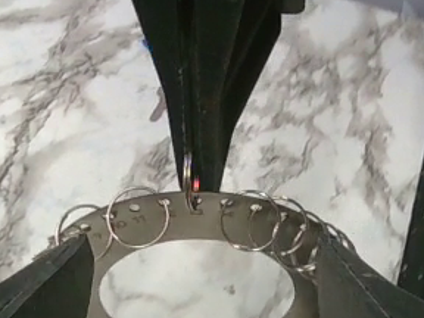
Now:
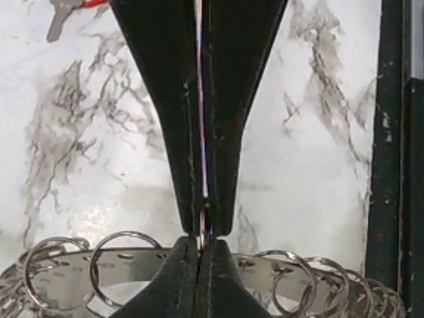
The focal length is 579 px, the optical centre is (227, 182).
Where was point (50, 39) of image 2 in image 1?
[152, 119]
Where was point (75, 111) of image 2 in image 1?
[162, 171]
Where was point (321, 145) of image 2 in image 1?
[362, 219]
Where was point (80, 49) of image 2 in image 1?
hidden
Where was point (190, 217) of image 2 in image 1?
moved
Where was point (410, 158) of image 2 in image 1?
out of view
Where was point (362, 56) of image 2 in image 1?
[409, 156]
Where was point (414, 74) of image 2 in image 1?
out of view
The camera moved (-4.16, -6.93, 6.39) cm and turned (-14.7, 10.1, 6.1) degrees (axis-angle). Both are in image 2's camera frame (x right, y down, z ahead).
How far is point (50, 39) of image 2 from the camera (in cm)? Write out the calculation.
Match in image 1: (152, 119)
Lens distortion: small
With the camera's turn undone = (152, 119) rotated by (14.7, -10.1, -6.1) degrees = (20, -30)
Shift in y = -30 - 39 = -69 px
Pixels from centre = -30 - 182 = -212 px
Depth = (focal length * move down - pixels from centre * move ahead) / shift = (579 * (-6.93) - (-212) * 6.39) / (-69) = (-4012.47 - (-1354.68)) / (-69) = -2657.79 / (-69) = 38.5 cm
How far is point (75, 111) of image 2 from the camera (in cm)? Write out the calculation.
Match in image 1: (162, 171)
Lens distortion: small
With the camera's turn undone = (162, 171) rotated by (14.7, -10.1, -6.1) degrees = (41, 28)
Shift in y = 28 - 111 = -83 px
Pixels from centre = 28 - 182 = -154 px
Depth = (focal length * move down - pixels from centre * move ahead) / shift = (579 * (-6.93) - (-154) * 6.39) / (-83) = (-4012.47 - (-984.06)) / (-83) = -3028.41 / (-83) = 36.5 cm
